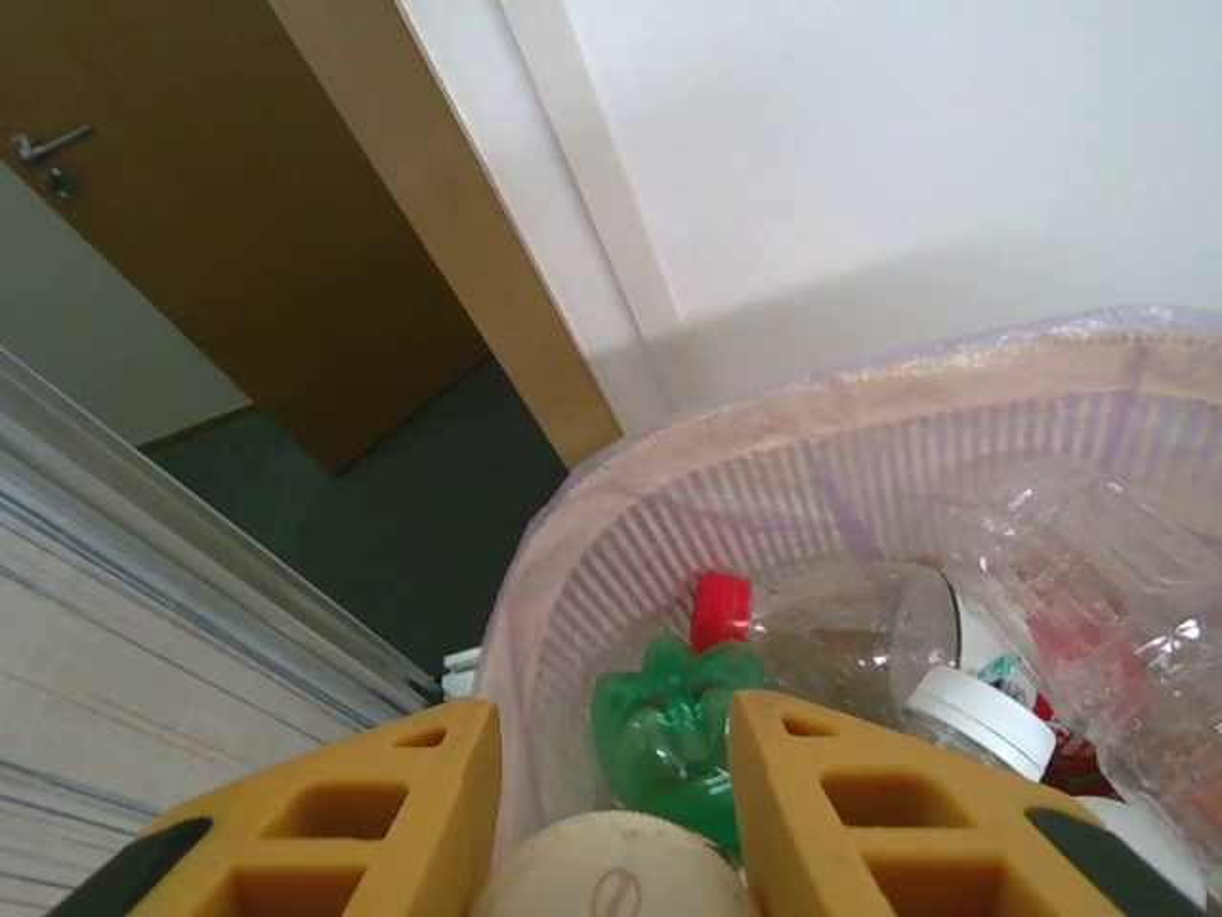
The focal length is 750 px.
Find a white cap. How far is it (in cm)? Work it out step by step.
Location: (948, 696)
Edges: (973, 739), (1001, 692)
Size in pixels = √((1001 − 973)² + (739 − 692)²) = 55 px
Physical size ≈ 1.6 cm
Distance = focal length × physical size / size in pixels = 750 × 1.6 / 55 = 21.8 cm
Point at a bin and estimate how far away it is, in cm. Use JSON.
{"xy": [816, 469], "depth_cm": 26.2}
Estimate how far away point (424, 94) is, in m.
0.333
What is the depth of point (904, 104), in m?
0.361
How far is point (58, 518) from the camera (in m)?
0.358
